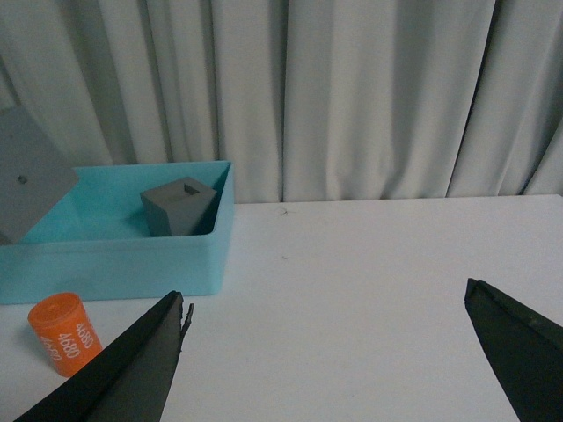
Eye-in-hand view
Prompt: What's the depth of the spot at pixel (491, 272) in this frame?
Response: 20.7 inches

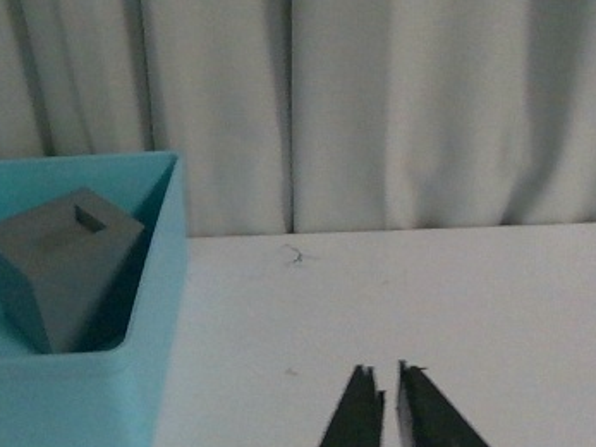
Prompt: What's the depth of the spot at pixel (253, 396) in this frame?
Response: 19.0 inches

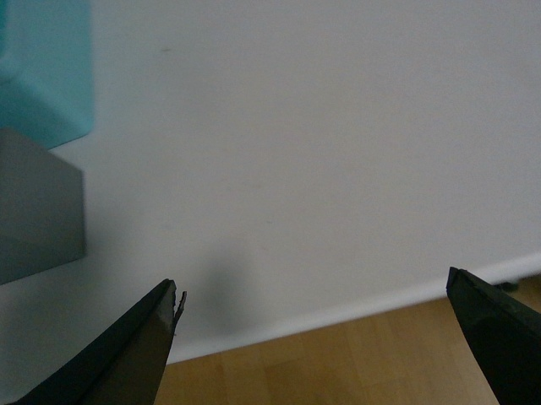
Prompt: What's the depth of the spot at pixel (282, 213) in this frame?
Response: 10.9 inches

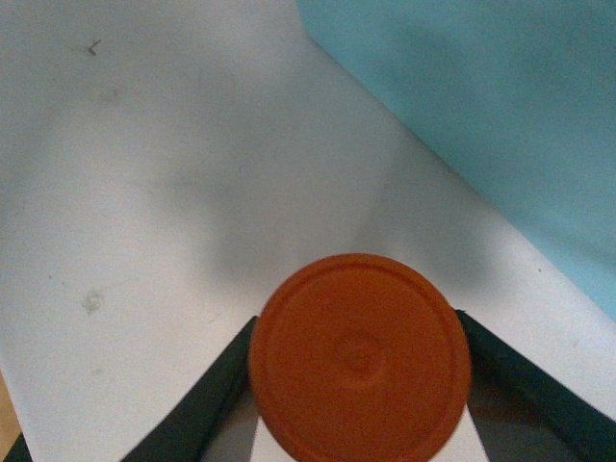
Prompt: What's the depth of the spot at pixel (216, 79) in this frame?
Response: 8.0 inches

